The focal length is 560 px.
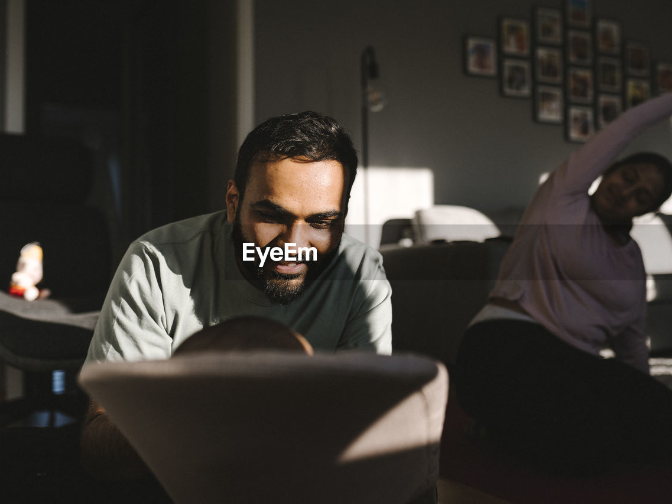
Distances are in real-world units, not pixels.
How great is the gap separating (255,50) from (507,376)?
89.9 inches

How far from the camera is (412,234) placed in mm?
2715

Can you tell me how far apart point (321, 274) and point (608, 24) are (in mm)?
4126

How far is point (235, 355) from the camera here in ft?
1.04

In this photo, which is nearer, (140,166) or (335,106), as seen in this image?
(335,106)

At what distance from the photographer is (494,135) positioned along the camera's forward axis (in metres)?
3.49

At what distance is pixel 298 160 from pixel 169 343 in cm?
25

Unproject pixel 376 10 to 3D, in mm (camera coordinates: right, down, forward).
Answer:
(231, -1388, 3194)

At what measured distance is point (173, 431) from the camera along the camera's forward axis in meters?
0.36

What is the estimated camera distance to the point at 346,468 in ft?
1.18

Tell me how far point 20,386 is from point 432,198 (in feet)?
7.52

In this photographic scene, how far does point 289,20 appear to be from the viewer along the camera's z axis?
2.98 meters

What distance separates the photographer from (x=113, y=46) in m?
4.96

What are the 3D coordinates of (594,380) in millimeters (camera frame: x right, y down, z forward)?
(558, 278, 1200)

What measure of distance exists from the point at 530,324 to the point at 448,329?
26 cm

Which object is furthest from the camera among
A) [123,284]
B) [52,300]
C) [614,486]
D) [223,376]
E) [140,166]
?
[140,166]

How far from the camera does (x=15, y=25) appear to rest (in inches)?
91.4

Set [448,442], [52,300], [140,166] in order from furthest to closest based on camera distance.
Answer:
1. [140,166]
2. [52,300]
3. [448,442]

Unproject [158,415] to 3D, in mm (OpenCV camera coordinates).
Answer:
(-111, 102, 349)

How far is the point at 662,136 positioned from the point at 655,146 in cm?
10

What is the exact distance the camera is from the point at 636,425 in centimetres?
119

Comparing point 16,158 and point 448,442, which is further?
point 16,158

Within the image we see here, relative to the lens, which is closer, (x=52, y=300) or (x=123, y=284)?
(x=123, y=284)
